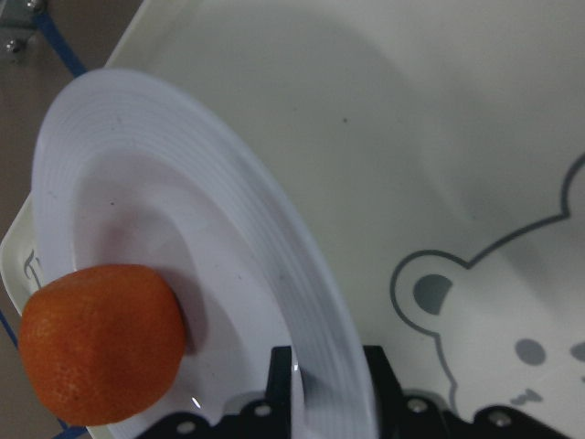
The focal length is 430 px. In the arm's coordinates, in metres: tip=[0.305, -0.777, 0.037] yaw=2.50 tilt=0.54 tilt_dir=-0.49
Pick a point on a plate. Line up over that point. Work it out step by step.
Plate: pixel (144, 180)
Going straight down, the gripper lands at: (325, 372)
Offset right in the picture: about -0.088 m
Offset up in the picture: about 0.070 m
Picture right, in the arm's axes = (cos(yaw), sin(yaw)) = (cos(2.50), sin(2.50)) = (-0.801, 0.598)
Picture up, in the arm's axes = (-sin(yaw), cos(yaw)) = (-0.598, -0.801)
Move = offset right * picture right + offset up * picture up = -0.088 * (-0.801, 0.598) + 0.070 * (-0.598, -0.801) = (0.029, -0.109) m
Target = tip + move = (0.305, -0.777) + (0.029, -0.109) = (0.334, -0.886) m
Distance to move = sqrt(0.029^2 + (-0.109)^2) = 0.113 m
Lined up before the move (within 0.02 m)? 0.113 >= 0.02, so no
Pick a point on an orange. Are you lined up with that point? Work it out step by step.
Orange: pixel (102, 337)
Going straight down, the gripper lands at: (325, 372)
Offset right in the picture: about -0.091 m
Offset up in the picture: about 0.005 m
Picture right, in the arm's axes = (cos(yaw), sin(yaw)) = (cos(2.50), sin(2.50)) = (-0.801, 0.598)
Picture up, in the arm's axes = (-sin(yaw), cos(yaw)) = (-0.598, -0.801)
Move = offset right * picture right + offset up * picture up = -0.091 * (-0.801, 0.598) + 0.005 * (-0.598, -0.801) = (0.070, -0.058) m
Target = tip + move = (0.305, -0.777) + (0.070, -0.058) = (0.375, -0.835) m
Distance to move = sqrt(0.070^2 + (-0.058)^2) = 0.091 m
Lined up (within 0.02 m)? 0.091 >= 0.02, so no
